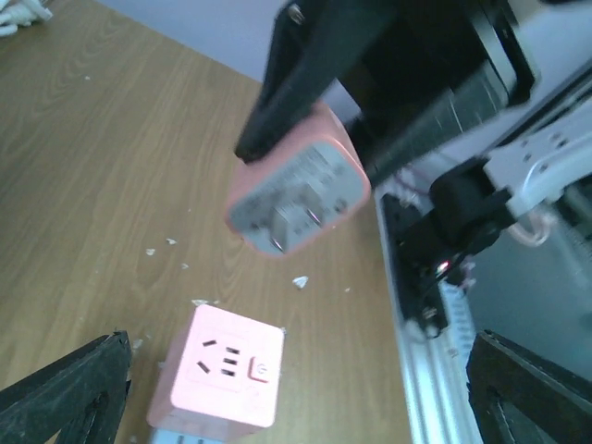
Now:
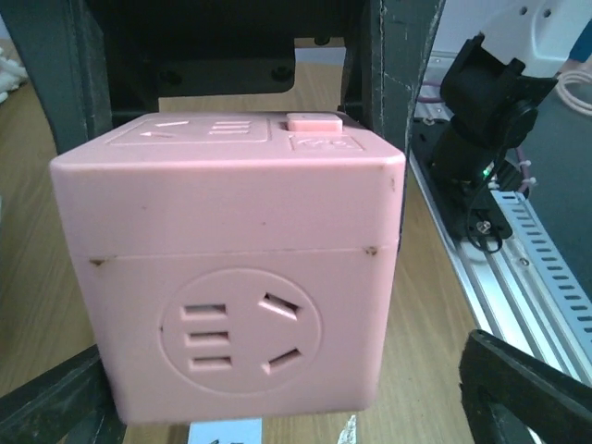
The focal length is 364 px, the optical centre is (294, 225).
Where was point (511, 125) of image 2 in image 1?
[480, 238]
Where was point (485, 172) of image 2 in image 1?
[442, 266]
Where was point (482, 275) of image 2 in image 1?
[418, 354]
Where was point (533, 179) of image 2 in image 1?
[473, 281]
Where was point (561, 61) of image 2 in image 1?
[530, 203]
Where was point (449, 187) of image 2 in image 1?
[409, 267]
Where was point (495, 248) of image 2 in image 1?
[434, 334]
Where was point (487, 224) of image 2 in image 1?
[433, 311]
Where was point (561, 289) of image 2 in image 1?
hidden
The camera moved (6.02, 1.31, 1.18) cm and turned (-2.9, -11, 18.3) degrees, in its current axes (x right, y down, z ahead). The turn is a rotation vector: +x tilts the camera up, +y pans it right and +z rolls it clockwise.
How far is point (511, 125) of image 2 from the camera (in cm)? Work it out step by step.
Same point in image 1: (480, 238)
Lens distortion: small
Without the rotation = (480, 238) rotated by (2.9, 11, -18.3) degrees = (569, 141)
Disparity in x = 569 − 511 = 58 px
Pixels from centre = 569 − 294 = 275 px
Depth = (focal length × move right − pixels from centre × move ahead) / disparity = (364 × 6.02 − 275 × 1.18) / 58 = (2191.28 − 324.5) / 58 = 1866.78 / 58 = 32.2 cm
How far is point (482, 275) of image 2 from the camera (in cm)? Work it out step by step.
Same point in image 1: (418, 354)
Lens distortion: small
Without the rotation = (418, 354) rotated by (2.9, 11, -18.3) degrees = (535, 285)
Disparity in x = 535 − 482 = 53 px
Pixels from centre = 535 − 294 = 241 px
Depth = (focal length × move right − pixels from centre × move ahead) / disparity = (364 × 6.02 − 241 × 1.18) / 53 = (2191.28 − 284.38) / 53 = 1906.9 / 53 = 36.0 cm
